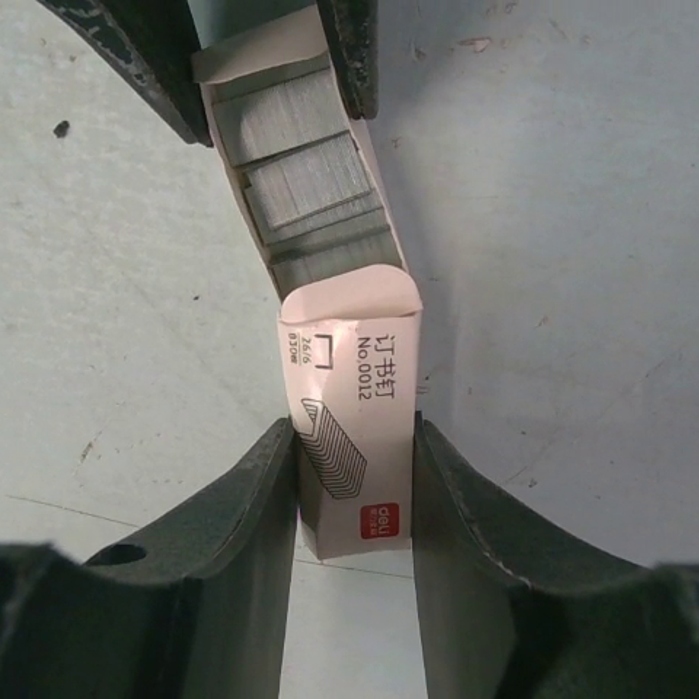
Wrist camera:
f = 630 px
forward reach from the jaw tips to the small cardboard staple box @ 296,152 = 2.6 centimetres.
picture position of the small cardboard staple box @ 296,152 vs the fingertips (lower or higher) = Higher.
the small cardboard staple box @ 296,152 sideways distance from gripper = 1.1 centimetres left.
